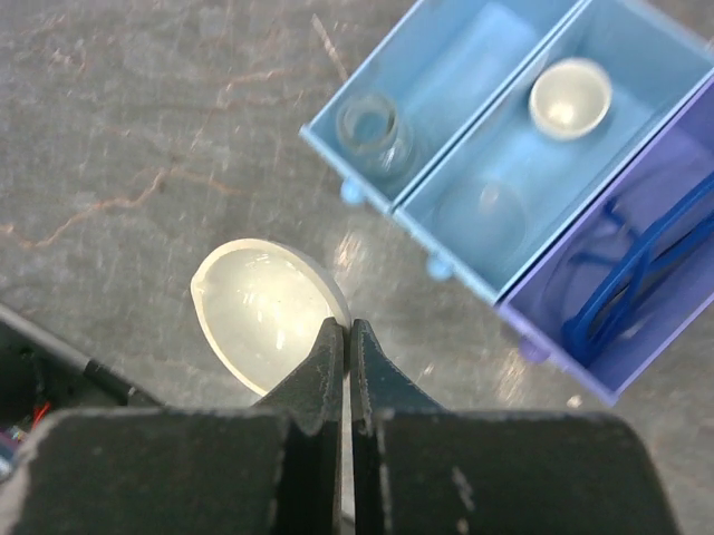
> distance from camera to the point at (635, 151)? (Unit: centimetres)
22.2 centimetres
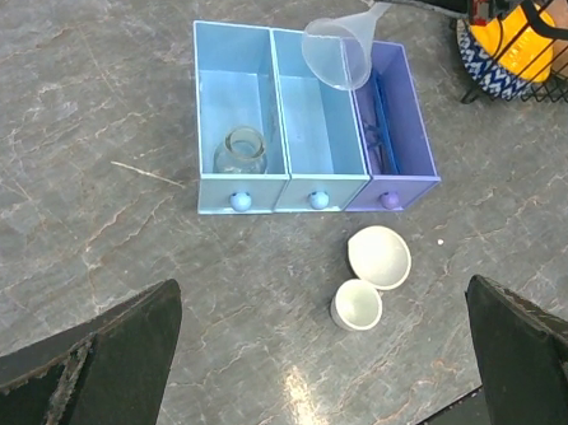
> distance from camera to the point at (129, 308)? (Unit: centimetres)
11.9 centimetres
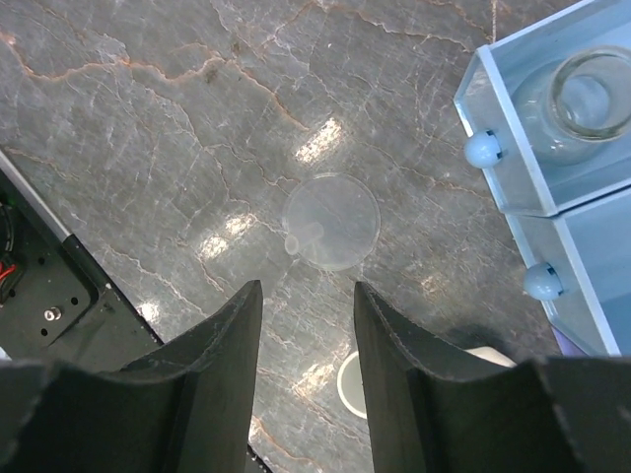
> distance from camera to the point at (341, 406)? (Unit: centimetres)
26.5 centimetres
